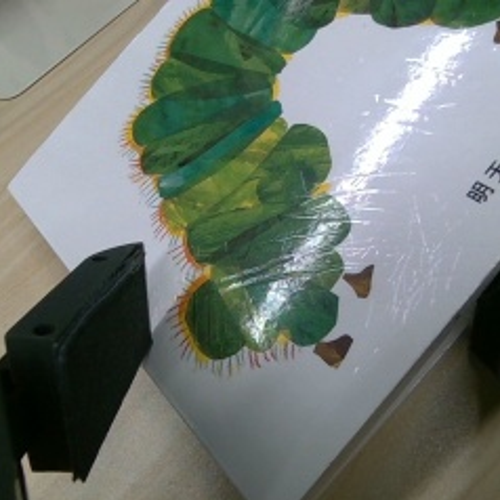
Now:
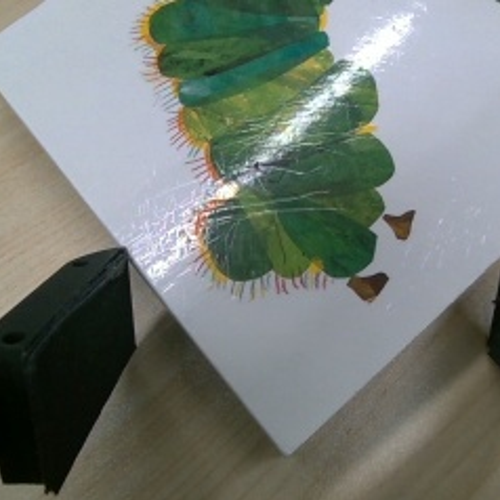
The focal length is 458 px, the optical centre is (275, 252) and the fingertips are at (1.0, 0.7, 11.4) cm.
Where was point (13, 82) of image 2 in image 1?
[35, 202]
